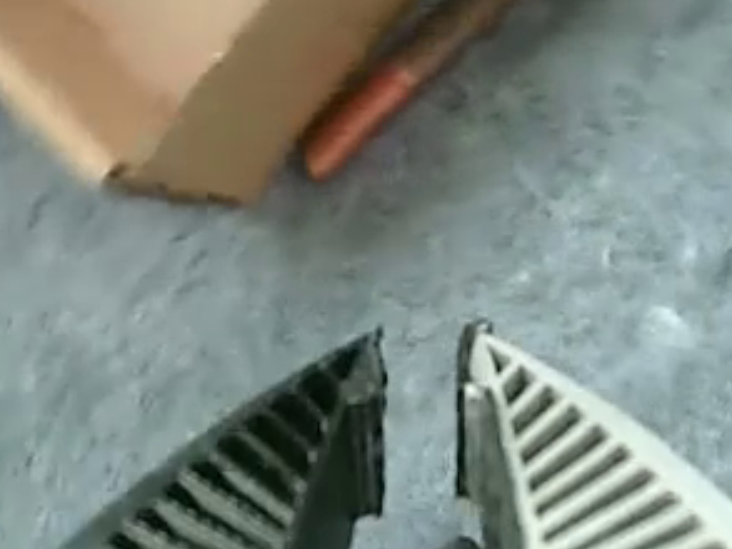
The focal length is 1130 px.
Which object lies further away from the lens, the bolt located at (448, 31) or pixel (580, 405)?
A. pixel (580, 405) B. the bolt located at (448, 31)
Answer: B. the bolt located at (448, 31)
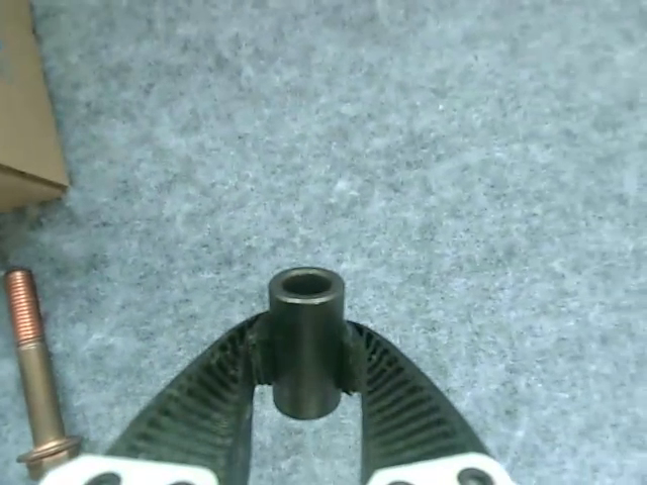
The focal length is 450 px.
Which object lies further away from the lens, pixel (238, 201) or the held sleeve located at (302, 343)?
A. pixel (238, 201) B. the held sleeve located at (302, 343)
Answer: A. pixel (238, 201)
